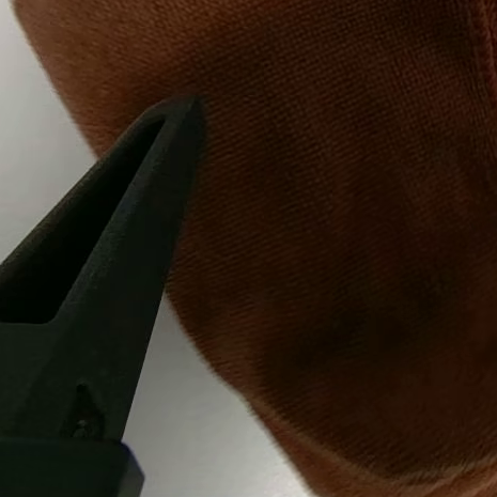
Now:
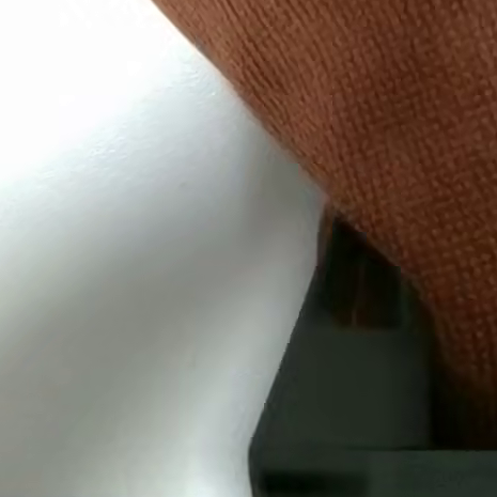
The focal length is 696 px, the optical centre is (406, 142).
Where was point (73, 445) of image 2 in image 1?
out of view
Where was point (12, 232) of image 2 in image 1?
hidden
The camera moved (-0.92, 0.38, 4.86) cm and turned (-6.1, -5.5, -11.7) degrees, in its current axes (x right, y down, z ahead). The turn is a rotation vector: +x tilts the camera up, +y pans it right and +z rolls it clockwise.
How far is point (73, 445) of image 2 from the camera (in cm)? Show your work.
Match in image 1: out of view, so can't triangulate
Depth by eye ≈ 15.7 cm
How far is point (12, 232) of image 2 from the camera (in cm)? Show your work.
Match in image 1: hidden, so can't triangulate
Depth by eye ≈ 14.9 cm
